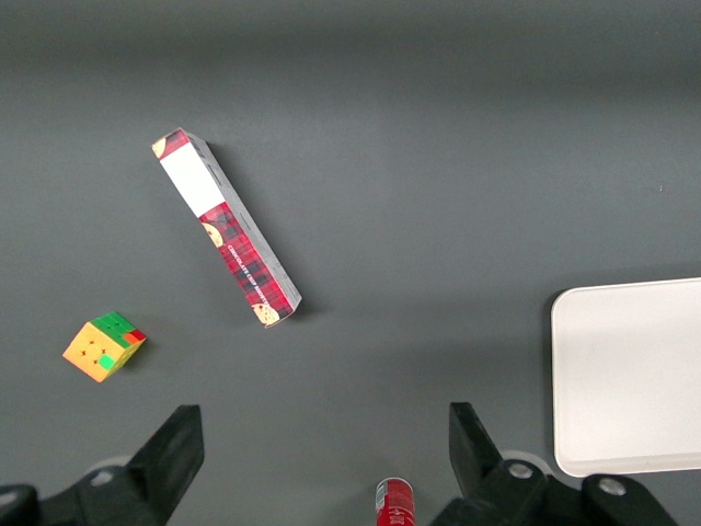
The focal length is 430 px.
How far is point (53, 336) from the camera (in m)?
0.574
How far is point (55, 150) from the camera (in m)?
0.539
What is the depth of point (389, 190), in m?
0.540
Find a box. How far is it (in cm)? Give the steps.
Position in the image: (186, 158)
Opposite edges: (171, 133), (286, 317)
Size in the image = sqrt((286 - 171)^2 + (317 - 133)^2) = 217 px
True size: about 23.4 cm
Depth = focal length * true size / size in the image = 430 * 23.4 / 217 = 46.4 cm
